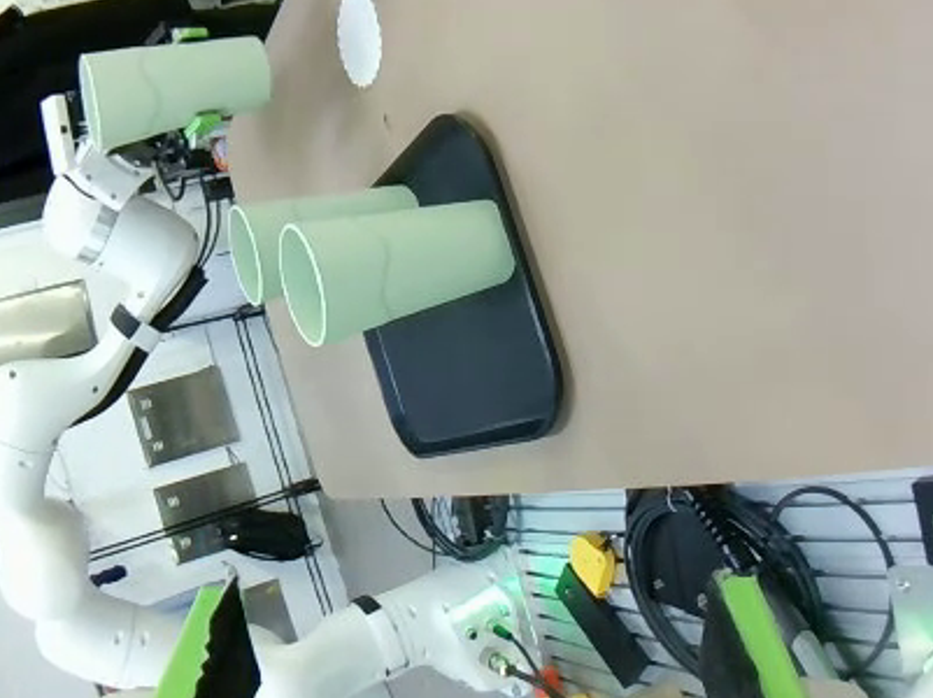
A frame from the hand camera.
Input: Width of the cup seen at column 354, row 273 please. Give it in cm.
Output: Around 7 cm, I'd say.
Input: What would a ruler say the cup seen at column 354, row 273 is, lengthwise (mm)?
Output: 165 mm.
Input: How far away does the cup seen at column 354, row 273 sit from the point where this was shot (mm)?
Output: About 547 mm.
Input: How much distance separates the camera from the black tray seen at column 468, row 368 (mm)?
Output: 732 mm from the camera.
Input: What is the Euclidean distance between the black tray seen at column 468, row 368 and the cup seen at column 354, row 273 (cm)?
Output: That's roughly 21 cm.
